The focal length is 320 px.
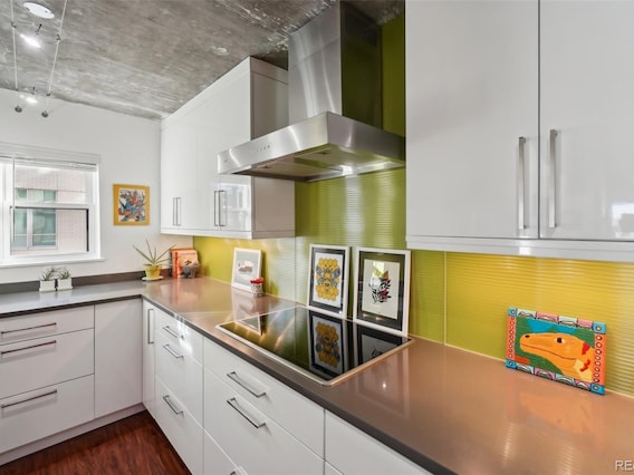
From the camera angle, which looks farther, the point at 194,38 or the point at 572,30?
the point at 194,38

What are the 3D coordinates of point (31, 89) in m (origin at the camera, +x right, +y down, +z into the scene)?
(-2.00, -1.04, 2.35)

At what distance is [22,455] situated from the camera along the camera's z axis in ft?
6.78

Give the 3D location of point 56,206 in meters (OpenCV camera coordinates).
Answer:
(-2.04, -0.24, 2.62)

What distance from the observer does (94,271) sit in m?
2.75

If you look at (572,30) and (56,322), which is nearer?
(572,30)

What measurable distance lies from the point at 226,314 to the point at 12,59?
1898 millimetres

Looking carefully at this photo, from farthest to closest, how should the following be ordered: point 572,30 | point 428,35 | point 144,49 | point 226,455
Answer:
1. point 144,49
2. point 226,455
3. point 428,35
4. point 572,30

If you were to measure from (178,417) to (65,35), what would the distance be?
2.10 meters

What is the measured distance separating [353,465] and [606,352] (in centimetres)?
85

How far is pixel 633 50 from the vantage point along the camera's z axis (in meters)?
0.68

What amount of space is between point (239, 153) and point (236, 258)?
50.7 inches

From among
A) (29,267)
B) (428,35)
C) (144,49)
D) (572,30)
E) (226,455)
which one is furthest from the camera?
(29,267)

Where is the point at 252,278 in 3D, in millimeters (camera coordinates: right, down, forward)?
(-468, 300, 2394)

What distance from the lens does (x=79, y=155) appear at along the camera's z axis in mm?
2647

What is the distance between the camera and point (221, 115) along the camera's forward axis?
207cm

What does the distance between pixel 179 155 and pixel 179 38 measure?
3.70ft

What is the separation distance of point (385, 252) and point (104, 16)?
1.68 m

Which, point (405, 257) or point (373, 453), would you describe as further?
point (405, 257)

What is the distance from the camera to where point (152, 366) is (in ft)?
7.36

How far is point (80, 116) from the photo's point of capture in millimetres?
2640

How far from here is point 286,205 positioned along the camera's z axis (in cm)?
202

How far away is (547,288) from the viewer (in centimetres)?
108
